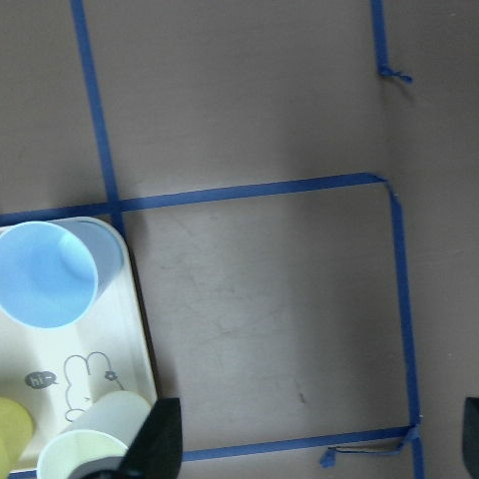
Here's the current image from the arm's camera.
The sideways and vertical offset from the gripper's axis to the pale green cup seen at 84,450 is 19.3 cm to the left and 15.0 cm down.
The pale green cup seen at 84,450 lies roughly 33.0 cm from the fingertips.
